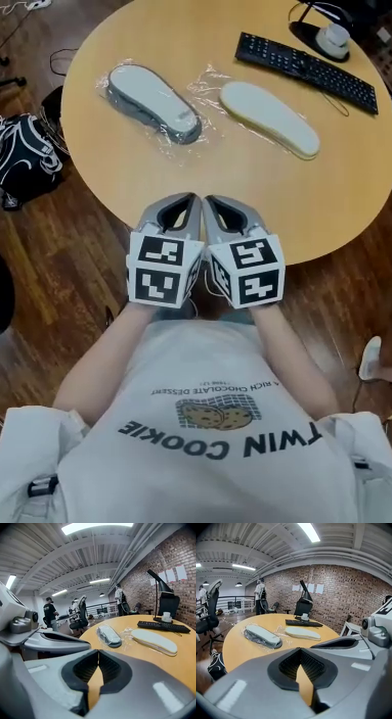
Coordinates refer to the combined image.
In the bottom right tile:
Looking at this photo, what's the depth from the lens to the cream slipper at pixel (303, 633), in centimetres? approx. 40.1 centimetres
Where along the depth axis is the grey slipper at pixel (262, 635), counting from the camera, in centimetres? approx. 30.1 centimetres
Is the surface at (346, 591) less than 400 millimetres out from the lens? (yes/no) no
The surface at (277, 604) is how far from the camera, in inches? approx. 101.2 inches
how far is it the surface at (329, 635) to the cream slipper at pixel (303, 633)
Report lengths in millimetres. approx. 289 millimetres
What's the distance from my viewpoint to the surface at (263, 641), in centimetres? approx. 28.5 centimetres
